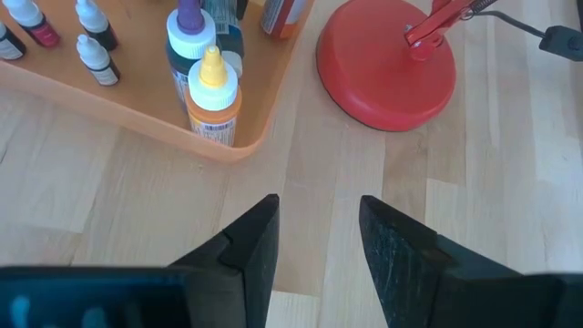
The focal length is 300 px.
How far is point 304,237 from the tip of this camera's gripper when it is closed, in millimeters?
148

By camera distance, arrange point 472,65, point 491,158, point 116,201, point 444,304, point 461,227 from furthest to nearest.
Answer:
point 472,65 > point 491,158 > point 461,227 > point 116,201 > point 444,304

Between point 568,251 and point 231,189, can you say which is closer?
point 231,189

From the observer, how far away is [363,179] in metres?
0.28

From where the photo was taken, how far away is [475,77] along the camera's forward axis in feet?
1.14

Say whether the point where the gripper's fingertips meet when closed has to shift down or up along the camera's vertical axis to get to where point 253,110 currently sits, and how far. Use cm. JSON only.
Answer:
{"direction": "up", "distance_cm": 6.6}

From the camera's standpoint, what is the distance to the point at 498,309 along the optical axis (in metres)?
0.04

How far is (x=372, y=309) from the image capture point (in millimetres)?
248

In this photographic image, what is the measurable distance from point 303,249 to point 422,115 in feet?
0.55

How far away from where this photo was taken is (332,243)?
25.4 cm

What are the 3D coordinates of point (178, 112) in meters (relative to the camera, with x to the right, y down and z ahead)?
(-0.095, -0.043, 0.252)

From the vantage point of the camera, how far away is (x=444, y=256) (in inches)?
2.48

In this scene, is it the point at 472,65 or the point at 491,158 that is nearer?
the point at 491,158

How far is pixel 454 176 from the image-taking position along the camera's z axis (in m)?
0.30

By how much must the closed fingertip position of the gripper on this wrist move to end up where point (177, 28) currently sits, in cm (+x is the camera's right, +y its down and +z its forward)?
(-7.5, -9.4, 5.7)

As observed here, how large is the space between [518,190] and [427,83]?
159 mm

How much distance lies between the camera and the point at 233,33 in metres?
0.24

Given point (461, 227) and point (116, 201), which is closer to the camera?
point (116, 201)

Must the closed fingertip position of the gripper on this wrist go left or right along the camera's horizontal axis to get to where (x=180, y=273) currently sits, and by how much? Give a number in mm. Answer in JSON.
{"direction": "left", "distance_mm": 24}

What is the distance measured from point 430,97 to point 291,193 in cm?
16.6

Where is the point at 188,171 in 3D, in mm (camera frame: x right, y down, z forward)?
(-84, 7, 242)

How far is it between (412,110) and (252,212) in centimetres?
23.8

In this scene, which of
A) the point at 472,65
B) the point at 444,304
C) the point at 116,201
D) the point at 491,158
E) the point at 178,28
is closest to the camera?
the point at 444,304

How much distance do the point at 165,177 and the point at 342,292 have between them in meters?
0.17

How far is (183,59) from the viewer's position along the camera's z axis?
0.18m

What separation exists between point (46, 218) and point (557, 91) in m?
0.56

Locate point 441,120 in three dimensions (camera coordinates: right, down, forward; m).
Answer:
(0.163, -0.046, 0.318)
